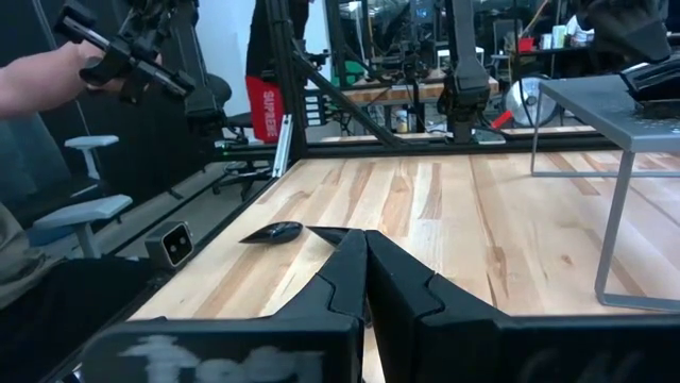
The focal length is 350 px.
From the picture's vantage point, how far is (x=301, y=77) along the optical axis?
778 millimetres

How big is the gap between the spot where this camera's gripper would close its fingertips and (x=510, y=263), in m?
0.319

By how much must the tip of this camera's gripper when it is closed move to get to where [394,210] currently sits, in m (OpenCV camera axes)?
(0.074, 0.008, 0.415)

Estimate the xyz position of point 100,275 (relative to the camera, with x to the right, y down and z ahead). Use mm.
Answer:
(-326, 112, 467)

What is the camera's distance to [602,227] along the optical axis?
0.408 m

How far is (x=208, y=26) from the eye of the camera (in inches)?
128.96

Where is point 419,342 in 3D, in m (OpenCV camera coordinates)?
(0.014, 0.027, 0.061)

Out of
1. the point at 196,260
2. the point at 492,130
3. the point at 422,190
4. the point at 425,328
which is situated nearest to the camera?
the point at 425,328

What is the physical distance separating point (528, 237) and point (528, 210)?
73 mm

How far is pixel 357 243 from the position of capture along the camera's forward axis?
0.094 metres

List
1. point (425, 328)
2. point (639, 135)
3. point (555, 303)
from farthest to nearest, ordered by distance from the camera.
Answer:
point (555, 303) → point (639, 135) → point (425, 328)

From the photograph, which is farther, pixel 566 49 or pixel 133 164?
pixel 566 49

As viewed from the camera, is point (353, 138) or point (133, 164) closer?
point (353, 138)

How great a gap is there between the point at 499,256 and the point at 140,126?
9.479 ft

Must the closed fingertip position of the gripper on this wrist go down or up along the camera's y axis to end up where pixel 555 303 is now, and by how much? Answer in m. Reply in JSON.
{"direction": "down", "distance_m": 0.082}

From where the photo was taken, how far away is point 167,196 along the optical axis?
9.546ft

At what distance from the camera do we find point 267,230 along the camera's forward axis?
474mm

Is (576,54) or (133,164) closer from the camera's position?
(133,164)

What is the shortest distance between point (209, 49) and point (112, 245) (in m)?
2.081

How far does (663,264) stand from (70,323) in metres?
0.624

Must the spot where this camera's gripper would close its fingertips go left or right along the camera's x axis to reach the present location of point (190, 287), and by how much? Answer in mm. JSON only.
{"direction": "left", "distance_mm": 183}

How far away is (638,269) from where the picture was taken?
33.4 centimetres

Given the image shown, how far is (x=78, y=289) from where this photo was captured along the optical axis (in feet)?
1.456

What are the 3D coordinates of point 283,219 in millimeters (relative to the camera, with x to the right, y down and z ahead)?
(-87, 42, 542)

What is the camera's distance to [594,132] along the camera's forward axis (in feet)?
2.221

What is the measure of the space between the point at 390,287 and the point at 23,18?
292.7 centimetres

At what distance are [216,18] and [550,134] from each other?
343.4 centimetres
